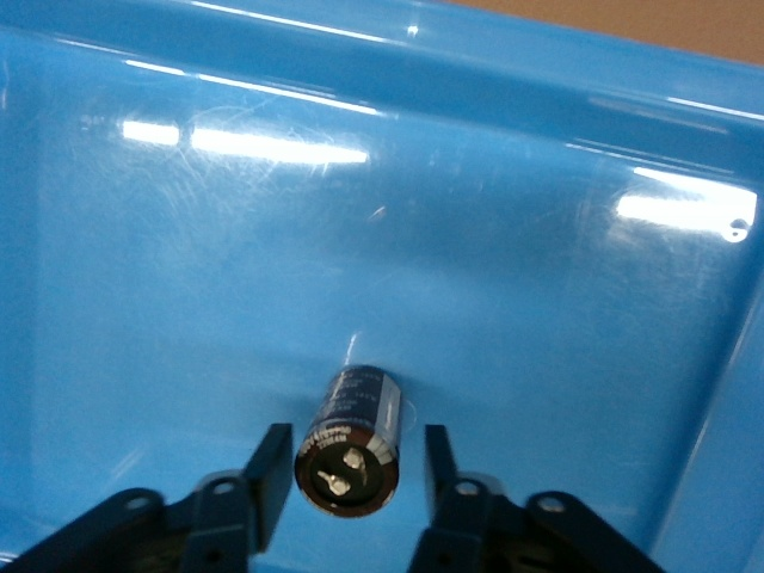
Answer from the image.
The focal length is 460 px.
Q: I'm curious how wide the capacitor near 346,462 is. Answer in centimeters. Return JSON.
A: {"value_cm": 2.7}
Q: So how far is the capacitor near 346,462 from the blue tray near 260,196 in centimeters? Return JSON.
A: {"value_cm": 9.3}
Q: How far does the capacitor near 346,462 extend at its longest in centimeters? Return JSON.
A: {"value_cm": 5.1}
